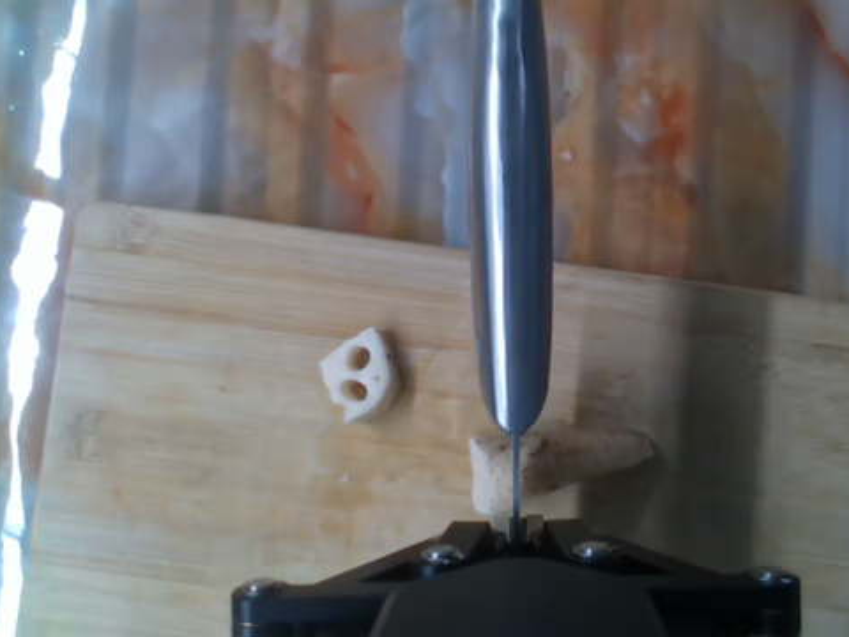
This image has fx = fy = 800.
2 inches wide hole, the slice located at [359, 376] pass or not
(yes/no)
yes
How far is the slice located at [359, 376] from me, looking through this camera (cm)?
The slice located at [359, 376] sits about 30 centimetres away.
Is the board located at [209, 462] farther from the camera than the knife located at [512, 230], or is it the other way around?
The board is further.
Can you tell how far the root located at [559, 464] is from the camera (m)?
I'd estimate 0.30 metres.
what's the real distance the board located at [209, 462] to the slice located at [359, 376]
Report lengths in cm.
My estimate is 7 centimetres.
